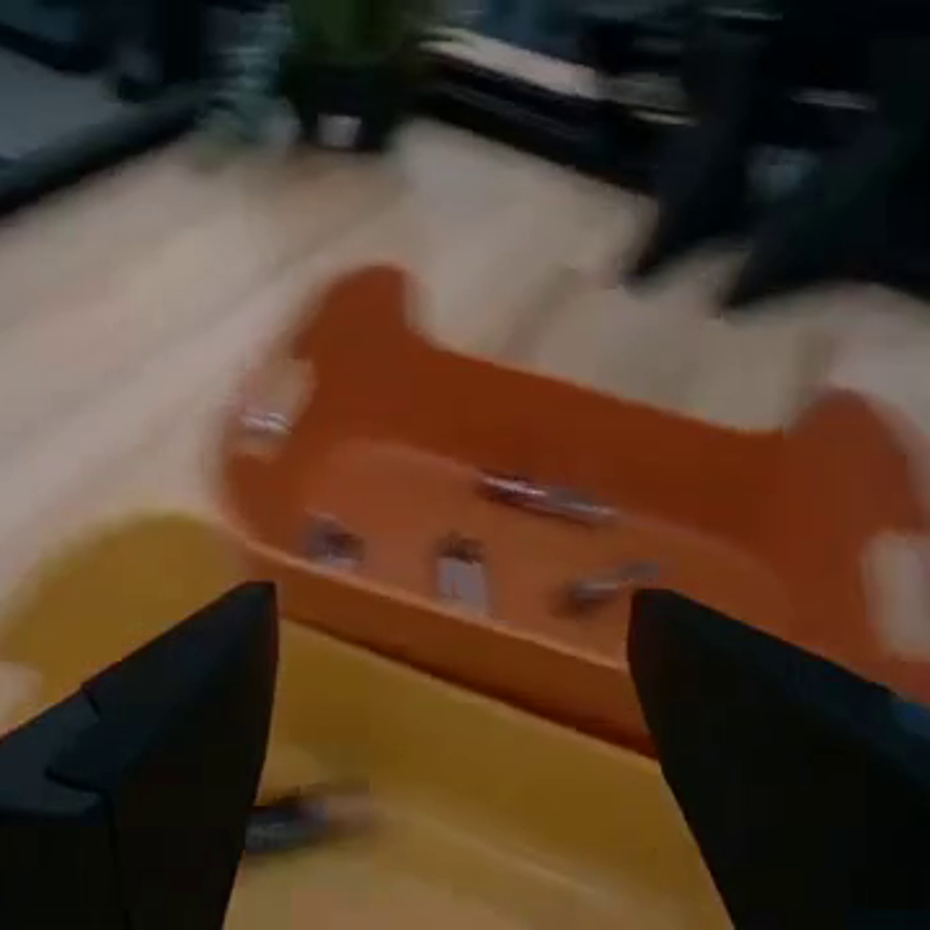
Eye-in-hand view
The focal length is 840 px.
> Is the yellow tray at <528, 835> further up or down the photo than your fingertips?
down
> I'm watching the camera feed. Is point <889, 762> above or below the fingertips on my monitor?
below
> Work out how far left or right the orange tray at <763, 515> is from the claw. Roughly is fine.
133 mm to the right
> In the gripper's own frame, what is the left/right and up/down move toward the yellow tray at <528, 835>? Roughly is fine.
32 mm to the right / 120 mm down
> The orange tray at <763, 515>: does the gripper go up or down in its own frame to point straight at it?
down
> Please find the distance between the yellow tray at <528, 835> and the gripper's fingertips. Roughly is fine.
152 mm
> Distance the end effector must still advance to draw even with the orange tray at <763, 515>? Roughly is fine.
189 mm
